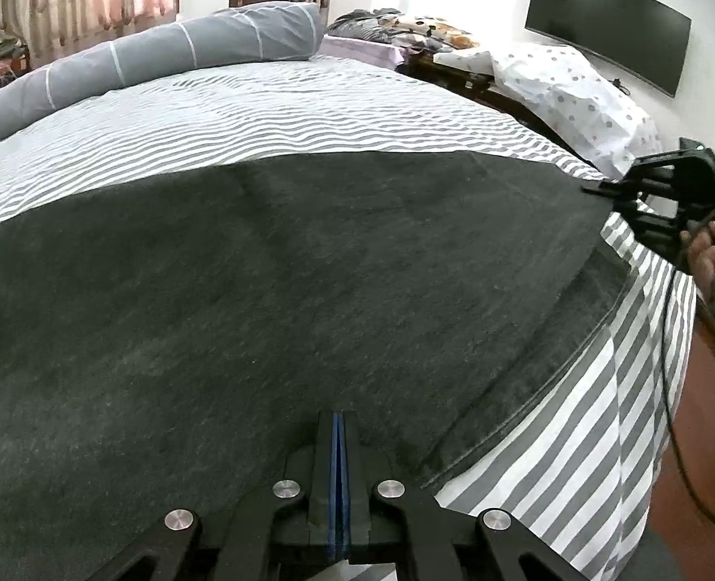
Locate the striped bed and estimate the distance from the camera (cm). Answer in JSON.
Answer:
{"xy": [233, 116], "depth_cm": 35.0}

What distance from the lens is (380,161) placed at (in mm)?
255

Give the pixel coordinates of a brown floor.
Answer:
(712, 456)

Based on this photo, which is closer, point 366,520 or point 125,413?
point 366,520

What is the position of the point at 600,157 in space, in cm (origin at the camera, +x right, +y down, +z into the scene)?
(99.8, -57.7, 106.5)

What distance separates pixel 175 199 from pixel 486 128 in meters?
0.484

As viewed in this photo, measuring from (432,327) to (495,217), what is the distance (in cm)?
12.4

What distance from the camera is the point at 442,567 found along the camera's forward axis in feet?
0.149

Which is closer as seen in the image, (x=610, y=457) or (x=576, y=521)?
(x=576, y=521)

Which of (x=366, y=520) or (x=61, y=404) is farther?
(x=61, y=404)

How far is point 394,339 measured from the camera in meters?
0.141

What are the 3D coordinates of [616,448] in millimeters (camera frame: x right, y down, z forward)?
(138, 76, 126)

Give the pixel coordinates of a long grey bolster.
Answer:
(111, 72)

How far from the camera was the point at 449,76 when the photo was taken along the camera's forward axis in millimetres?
1536

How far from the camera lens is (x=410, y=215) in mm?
212

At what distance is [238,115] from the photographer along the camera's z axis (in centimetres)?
35.5

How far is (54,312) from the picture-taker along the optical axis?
12.2 centimetres

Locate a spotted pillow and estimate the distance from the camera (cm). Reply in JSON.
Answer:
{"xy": [573, 99], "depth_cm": 105.1}

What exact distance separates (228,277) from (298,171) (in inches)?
4.23

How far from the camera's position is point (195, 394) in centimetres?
11.1

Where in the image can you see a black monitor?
(606, 27)

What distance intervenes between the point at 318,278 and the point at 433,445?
3.51 inches
